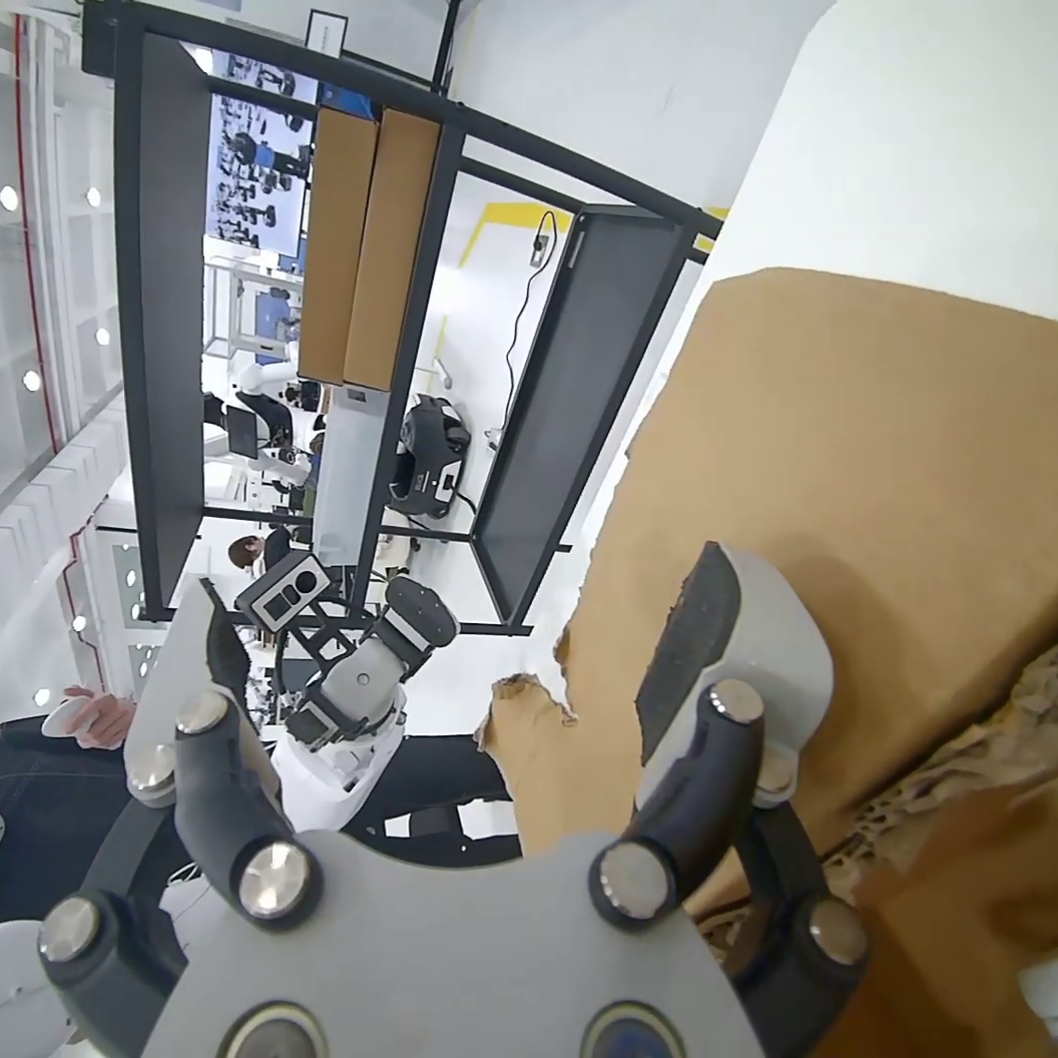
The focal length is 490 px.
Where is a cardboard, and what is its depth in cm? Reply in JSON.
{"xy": [406, 144], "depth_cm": 47.5}
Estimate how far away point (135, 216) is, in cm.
47.0
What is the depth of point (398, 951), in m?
0.062
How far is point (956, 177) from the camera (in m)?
0.190
